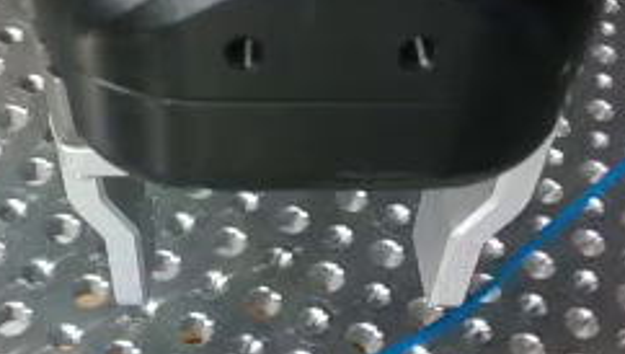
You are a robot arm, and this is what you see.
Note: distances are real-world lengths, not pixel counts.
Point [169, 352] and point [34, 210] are 5.3 cm apart.
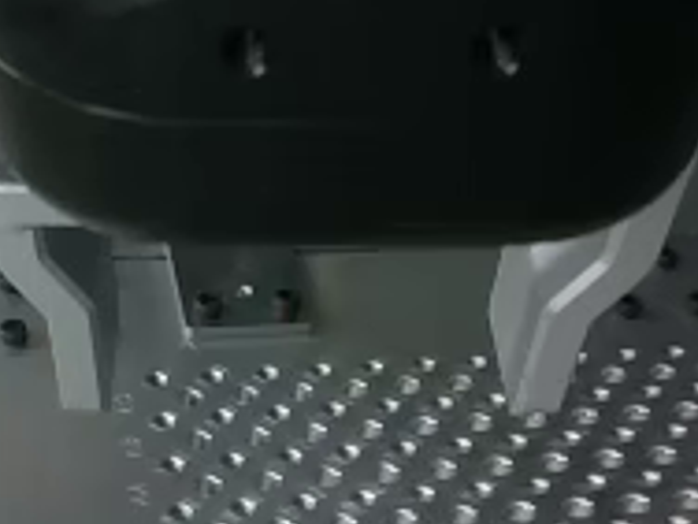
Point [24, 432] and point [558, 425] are 18.6 cm apart.
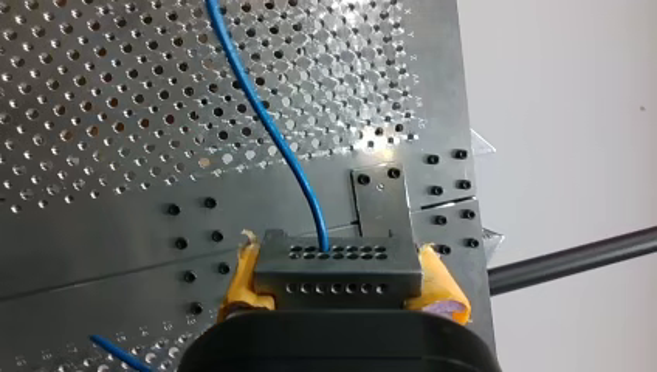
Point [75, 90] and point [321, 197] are 21.9 cm apart.
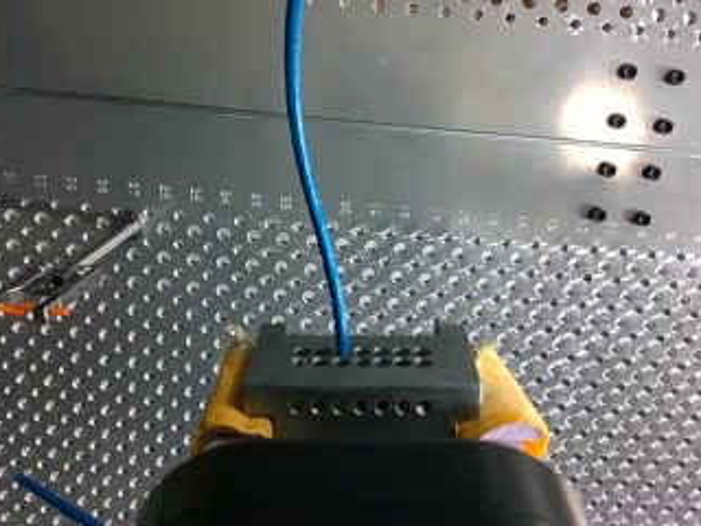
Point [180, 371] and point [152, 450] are 7.1 cm apart.
